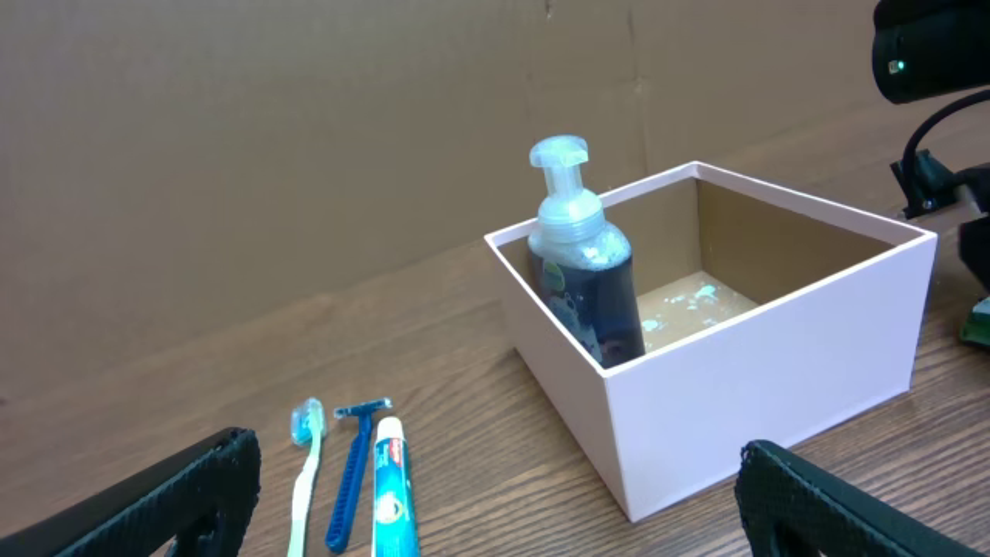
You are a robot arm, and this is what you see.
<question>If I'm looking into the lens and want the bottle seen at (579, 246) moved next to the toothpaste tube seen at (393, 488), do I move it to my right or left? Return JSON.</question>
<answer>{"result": "right"}</answer>
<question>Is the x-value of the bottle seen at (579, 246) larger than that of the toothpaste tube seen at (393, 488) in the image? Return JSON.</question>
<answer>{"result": "yes"}</answer>
